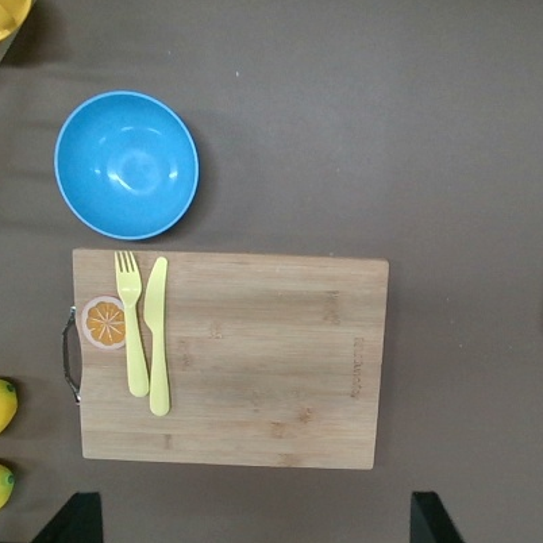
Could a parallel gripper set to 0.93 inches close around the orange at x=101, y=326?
No
